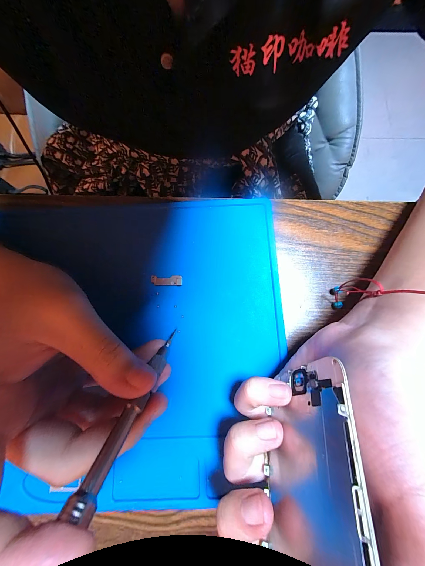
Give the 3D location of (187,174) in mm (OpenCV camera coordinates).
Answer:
(-42, -184, 358)

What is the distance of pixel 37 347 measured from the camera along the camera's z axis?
0.340ft

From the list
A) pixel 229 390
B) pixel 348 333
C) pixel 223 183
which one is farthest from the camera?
pixel 223 183

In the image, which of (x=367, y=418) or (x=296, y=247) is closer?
(x=367, y=418)

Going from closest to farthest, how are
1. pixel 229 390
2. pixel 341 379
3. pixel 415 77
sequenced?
1. pixel 341 379
2. pixel 229 390
3. pixel 415 77

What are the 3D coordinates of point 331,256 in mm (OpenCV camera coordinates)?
(101, -22, 179)

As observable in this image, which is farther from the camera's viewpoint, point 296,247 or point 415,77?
point 415,77

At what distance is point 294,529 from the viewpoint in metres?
0.094

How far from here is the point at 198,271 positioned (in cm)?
18.0

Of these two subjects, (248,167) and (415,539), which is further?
(248,167)

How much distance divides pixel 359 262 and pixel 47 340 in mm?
222

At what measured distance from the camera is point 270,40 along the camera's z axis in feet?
0.551

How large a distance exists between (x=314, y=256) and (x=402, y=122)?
1.494 meters

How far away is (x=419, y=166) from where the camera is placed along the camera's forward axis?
3.308 feet

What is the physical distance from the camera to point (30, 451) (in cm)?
9.5

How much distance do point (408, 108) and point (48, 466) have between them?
1.717 metres

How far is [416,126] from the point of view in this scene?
3.395 feet

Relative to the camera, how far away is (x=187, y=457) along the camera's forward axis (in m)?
0.149

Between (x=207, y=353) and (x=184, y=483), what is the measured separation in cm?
8.7

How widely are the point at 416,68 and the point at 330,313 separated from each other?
5.342ft

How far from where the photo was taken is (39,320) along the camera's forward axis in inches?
4.18

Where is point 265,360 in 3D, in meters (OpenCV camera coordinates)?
(0.040, 0.059, 0.160)

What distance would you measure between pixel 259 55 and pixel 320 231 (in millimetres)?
154
